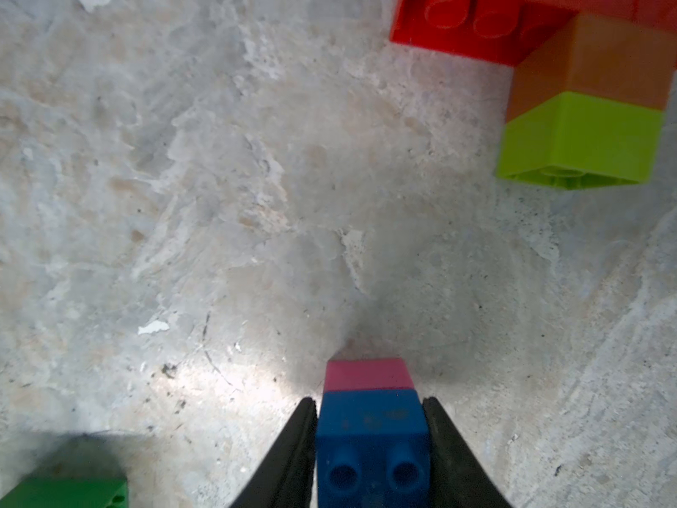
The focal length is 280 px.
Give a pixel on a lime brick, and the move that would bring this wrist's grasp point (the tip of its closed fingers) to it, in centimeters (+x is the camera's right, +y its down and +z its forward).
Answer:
(582,141), offset (6.3, -8.1, -1.7)

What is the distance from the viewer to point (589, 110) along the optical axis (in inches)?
3.02

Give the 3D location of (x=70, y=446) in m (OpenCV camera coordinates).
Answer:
(-0.105, 0.070, 0.122)

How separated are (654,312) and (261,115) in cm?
18.5

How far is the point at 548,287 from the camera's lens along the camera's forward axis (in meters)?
0.115

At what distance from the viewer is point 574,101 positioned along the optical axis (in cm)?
7.7

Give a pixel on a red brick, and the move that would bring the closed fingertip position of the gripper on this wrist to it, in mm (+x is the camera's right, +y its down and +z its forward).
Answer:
(476, 27), offset (37, -120, -5)

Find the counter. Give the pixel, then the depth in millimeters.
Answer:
(168,198), 111 millimeters

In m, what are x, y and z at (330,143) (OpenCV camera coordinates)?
(-0.002, -0.039, 0.108)

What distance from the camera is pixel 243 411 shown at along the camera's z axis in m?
0.121

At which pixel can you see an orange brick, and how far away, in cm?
(595,61), 7.6 cm

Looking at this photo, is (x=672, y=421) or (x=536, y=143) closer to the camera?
(x=536, y=143)

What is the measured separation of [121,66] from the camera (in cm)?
10.6

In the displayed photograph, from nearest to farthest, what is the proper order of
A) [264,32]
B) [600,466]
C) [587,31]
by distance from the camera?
[587,31] < [264,32] < [600,466]

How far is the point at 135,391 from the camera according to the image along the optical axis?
4.71 inches

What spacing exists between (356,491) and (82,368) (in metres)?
0.113

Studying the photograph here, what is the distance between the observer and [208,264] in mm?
114

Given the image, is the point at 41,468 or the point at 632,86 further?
the point at 41,468

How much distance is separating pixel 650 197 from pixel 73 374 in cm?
24.3

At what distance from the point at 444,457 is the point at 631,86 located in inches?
4.33

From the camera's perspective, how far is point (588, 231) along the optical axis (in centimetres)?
11.2
